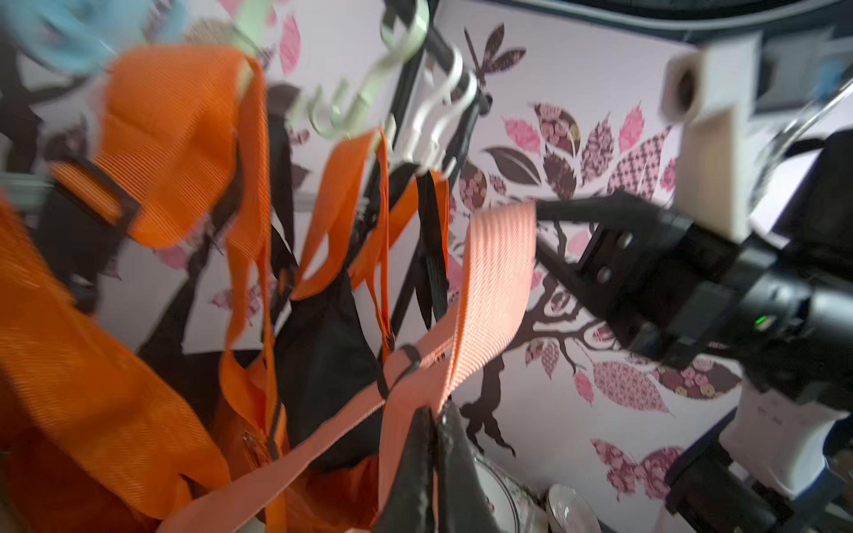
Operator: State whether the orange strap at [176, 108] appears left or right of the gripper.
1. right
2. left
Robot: 2
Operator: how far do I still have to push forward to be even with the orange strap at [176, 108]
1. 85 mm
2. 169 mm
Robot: 1
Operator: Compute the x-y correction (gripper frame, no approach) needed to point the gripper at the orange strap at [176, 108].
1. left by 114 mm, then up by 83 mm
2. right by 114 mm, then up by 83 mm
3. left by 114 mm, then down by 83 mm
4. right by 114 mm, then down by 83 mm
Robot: 1
